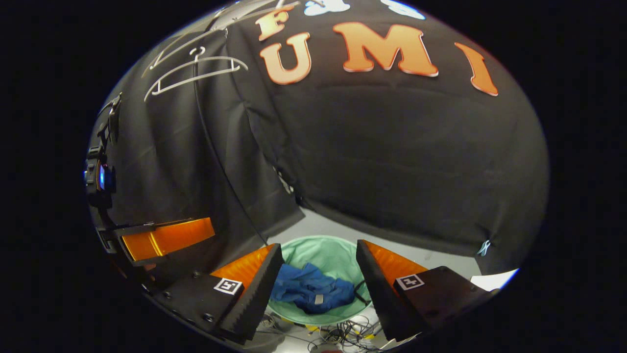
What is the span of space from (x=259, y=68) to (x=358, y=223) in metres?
1.31

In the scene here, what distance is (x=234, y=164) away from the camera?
875 millimetres

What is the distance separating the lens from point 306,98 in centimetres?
64.8

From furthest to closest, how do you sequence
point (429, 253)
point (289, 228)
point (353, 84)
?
point (289, 228) → point (429, 253) → point (353, 84)

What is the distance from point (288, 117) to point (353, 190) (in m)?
0.61

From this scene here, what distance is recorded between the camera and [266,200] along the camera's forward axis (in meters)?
1.14

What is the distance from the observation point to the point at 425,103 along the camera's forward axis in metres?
0.37

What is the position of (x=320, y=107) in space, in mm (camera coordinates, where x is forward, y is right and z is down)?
(644, 23, -379)

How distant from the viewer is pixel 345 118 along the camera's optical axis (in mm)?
619

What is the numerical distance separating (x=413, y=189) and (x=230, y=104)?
3.543 feet

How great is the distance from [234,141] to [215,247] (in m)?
1.02

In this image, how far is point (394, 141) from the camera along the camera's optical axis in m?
0.56

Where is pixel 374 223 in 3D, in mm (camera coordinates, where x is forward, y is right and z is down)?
(993, 412, 338)

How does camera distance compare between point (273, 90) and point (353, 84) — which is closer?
point (353, 84)

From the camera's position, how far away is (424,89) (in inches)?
13.06

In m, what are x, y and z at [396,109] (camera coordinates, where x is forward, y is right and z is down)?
(0.452, 0.290, -0.289)

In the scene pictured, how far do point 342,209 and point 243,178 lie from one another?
2.418 ft

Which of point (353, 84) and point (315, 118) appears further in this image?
point (315, 118)

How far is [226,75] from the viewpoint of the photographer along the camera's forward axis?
0.55 meters

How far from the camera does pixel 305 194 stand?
1283 mm

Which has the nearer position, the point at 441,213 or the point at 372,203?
the point at 441,213

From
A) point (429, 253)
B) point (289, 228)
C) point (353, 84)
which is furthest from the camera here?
point (289, 228)

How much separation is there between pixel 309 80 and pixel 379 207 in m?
0.86
